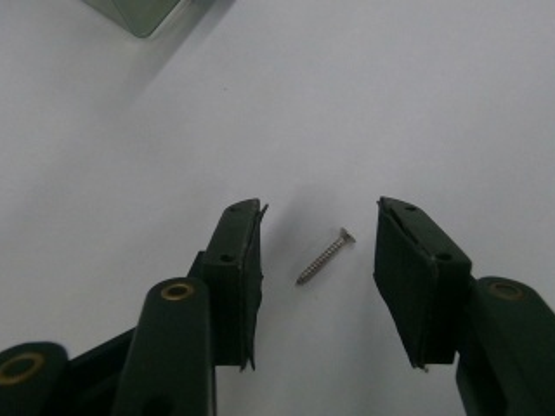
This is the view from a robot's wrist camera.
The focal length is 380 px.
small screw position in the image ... column 326, row 255
